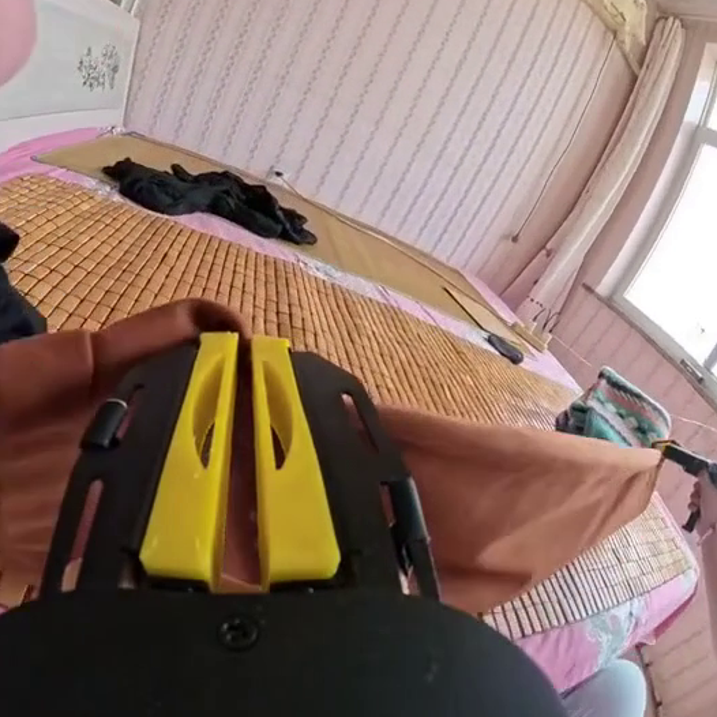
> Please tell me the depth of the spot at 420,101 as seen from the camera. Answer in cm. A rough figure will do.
204 centimetres
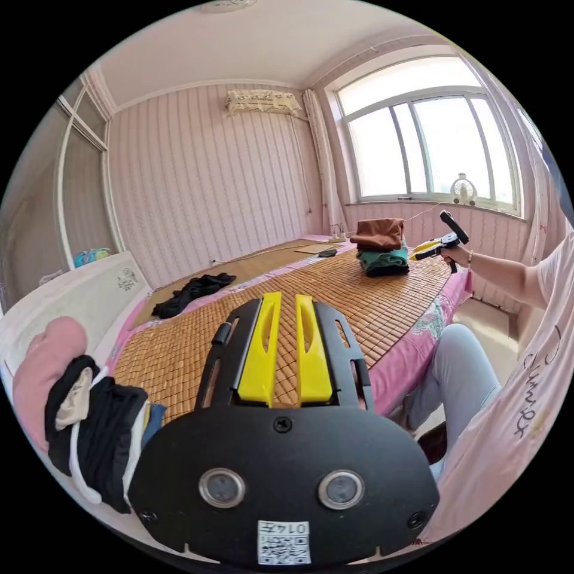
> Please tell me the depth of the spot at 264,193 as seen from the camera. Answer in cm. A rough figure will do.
225 centimetres
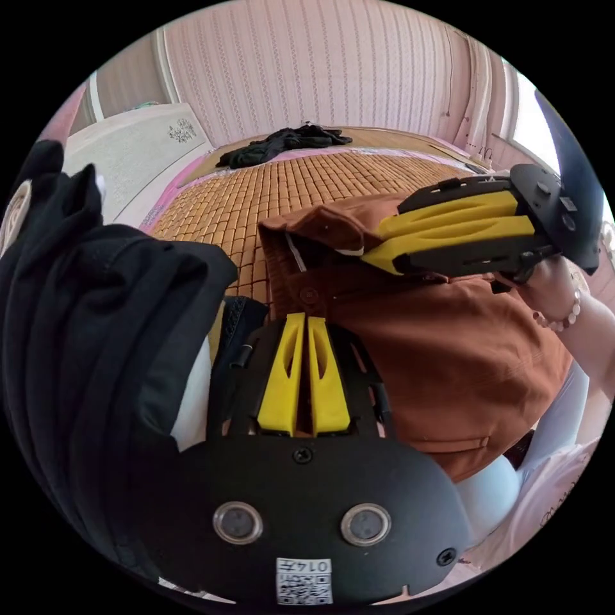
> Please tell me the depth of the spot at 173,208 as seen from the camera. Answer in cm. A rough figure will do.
56 centimetres
